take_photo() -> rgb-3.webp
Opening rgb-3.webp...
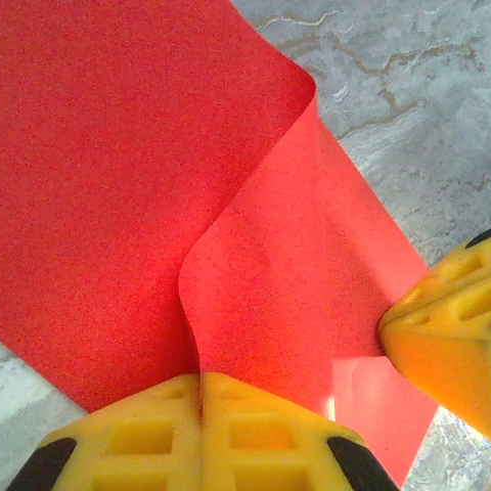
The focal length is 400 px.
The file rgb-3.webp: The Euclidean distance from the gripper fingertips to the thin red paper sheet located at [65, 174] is 5.8 cm.
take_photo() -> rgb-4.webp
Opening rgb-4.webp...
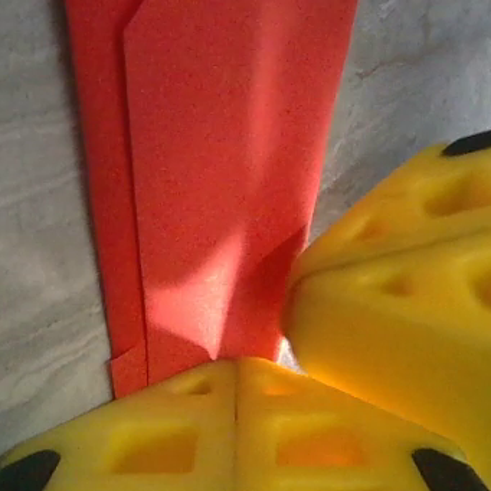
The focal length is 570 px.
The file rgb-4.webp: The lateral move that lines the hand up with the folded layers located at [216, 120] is 0.2 cm left.
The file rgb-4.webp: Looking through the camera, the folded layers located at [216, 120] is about 7.4 cm away.
